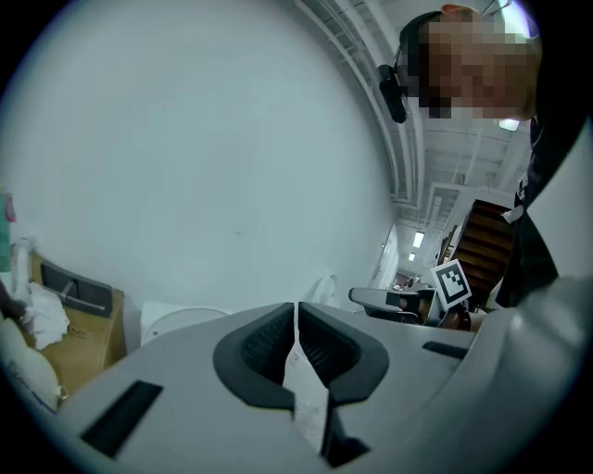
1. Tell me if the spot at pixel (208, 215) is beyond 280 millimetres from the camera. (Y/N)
Y
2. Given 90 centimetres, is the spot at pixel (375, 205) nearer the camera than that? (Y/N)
N
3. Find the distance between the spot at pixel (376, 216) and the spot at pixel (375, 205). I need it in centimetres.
20.2 centimetres
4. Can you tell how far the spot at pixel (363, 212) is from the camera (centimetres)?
147.6 centimetres
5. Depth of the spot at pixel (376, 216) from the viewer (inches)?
71.5 inches
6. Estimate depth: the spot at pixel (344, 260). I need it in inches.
56.4 inches
